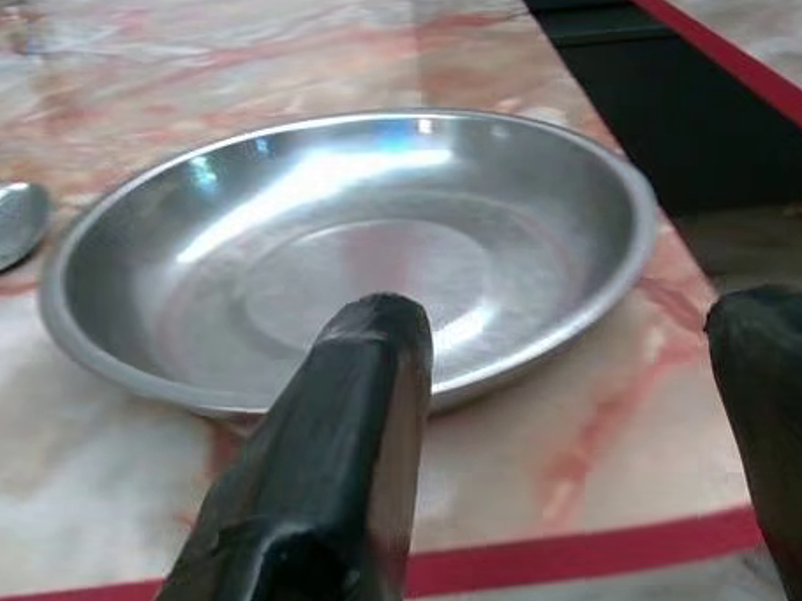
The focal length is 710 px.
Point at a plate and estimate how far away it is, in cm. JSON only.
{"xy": [349, 252], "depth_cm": 25.7}
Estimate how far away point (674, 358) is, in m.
0.204
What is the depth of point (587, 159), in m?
0.245
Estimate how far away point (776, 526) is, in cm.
8.2
